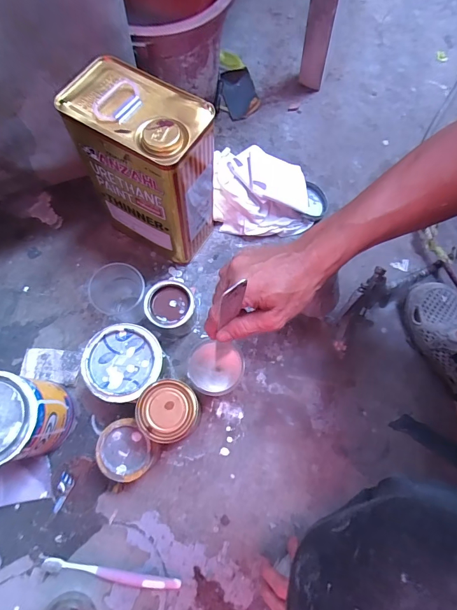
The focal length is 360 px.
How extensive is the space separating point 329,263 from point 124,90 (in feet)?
1.074

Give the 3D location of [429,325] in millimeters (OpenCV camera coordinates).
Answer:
(321, 32, 569)

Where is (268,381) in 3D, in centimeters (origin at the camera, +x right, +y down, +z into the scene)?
(6.4, 12.2, 57.0)

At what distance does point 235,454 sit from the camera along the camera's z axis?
1.756ft

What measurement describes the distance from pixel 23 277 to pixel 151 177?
33.7 cm

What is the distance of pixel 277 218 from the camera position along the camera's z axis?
64.7 centimetres

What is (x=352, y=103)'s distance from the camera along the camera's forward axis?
78.2 centimetres

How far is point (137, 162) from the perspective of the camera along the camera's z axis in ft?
1.352

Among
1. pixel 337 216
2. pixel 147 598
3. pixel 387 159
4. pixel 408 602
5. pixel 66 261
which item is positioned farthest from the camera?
pixel 387 159

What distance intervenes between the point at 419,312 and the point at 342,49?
2.160 feet

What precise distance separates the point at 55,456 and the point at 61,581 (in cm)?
15.5

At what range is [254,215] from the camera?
0.630 m

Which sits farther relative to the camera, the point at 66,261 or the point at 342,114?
the point at 342,114

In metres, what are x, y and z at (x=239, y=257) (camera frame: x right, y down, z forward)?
(0.011, -0.046, 0.347)

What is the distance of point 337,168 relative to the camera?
715mm

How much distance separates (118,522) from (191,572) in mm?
120

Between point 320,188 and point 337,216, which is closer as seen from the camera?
point 337,216

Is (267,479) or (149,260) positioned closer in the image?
(267,479)

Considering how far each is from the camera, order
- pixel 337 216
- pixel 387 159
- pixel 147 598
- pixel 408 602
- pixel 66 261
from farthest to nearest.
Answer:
pixel 387 159 > pixel 66 261 > pixel 147 598 > pixel 337 216 > pixel 408 602

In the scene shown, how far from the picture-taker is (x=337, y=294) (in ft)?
1.760

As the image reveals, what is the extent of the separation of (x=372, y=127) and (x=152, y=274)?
1.836ft

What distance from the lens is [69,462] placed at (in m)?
0.522

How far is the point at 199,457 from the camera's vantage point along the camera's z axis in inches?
20.92
